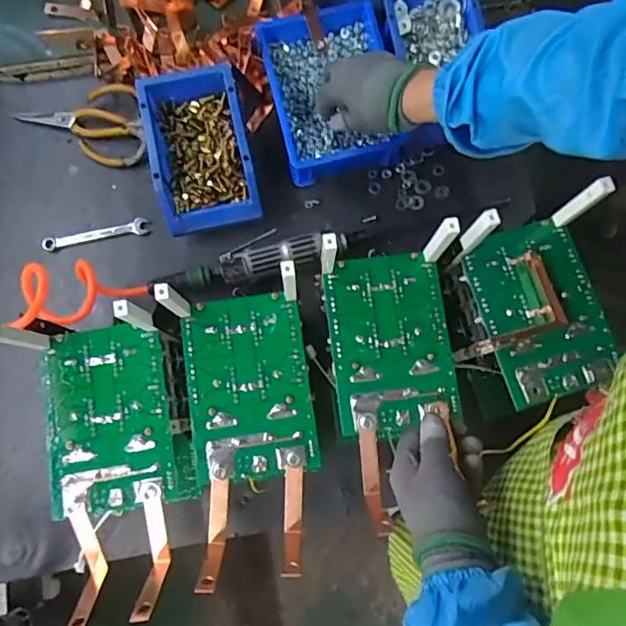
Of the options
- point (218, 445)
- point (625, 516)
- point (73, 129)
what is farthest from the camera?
point (73, 129)

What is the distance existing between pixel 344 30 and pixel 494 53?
0.933 ft

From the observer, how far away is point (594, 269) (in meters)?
1.36

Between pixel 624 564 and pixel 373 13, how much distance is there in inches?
24.54

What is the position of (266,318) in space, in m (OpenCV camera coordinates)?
(-0.044, 0.005, 0.486)

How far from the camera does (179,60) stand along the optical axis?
65.4cm

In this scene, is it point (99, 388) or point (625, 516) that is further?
point (99, 388)

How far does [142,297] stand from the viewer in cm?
59.3

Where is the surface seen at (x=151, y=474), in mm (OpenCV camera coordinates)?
(-145, 145, 458)

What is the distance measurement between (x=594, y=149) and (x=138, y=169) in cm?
51.3

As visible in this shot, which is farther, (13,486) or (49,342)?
(13,486)

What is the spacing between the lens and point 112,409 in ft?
1.54

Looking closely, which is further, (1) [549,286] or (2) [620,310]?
(2) [620,310]

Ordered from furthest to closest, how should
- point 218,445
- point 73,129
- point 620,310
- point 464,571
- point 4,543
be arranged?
1. point 620,310
2. point 73,129
3. point 4,543
4. point 218,445
5. point 464,571

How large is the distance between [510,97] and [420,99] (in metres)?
0.11

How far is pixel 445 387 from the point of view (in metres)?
0.47

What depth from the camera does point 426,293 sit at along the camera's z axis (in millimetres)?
489

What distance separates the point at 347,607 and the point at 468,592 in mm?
1018

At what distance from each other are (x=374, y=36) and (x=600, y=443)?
1.796ft

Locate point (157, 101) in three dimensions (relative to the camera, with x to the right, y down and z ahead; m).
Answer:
(-0.188, -0.256, 0.619)

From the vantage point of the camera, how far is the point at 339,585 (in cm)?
123.0

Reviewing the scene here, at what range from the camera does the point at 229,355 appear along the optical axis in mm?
479

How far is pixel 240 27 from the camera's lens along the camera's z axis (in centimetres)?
65.4
